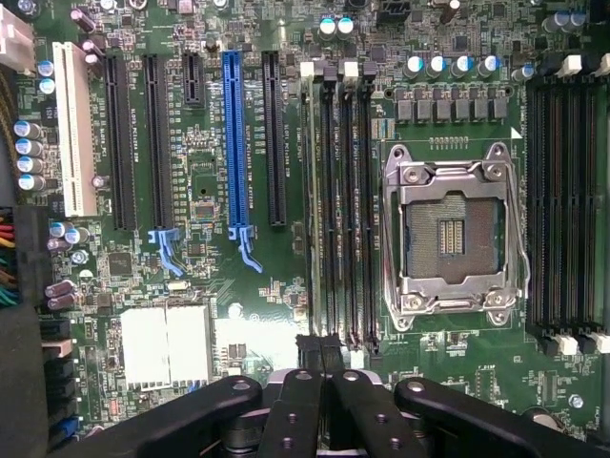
What distance is pixel (93, 161) from the camera at (m)?
=> 0.199 meters
depth from camera for pixel (382, 197)
Give it in m.
=> 0.199 meters
What's the depth to pixel (411, 188) (m)?
=> 0.200 meters
Next, the distance between pixel (178, 320) and pixel (272, 284). Give it in m.
=> 0.054 meters
Give the depth of pixel (272, 284) relative to the camera. Give it in m.
=> 0.209 meters
Report the depth value at pixel (200, 292). Give it in m.
=> 0.207 meters
Judge whether pixel (262, 282) lies more than 0.1 meters away from the camera. Return a boolean.
=> true
camera to pixel (178, 320) distance pls
Give it in m.
=> 0.202 meters
